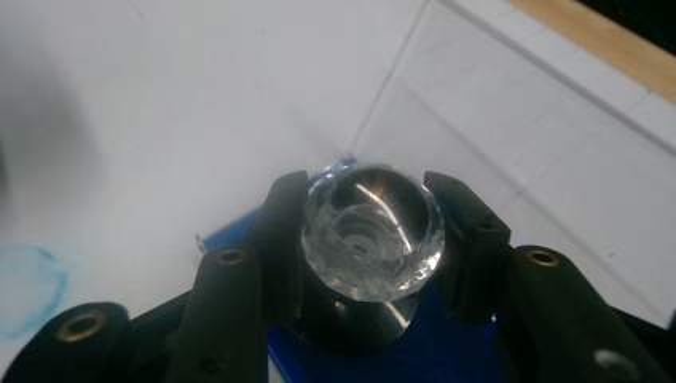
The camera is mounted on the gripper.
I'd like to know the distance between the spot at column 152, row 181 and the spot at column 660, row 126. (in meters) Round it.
0.32m

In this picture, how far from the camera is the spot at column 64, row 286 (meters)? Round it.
0.15m

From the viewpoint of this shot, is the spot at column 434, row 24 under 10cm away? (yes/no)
no

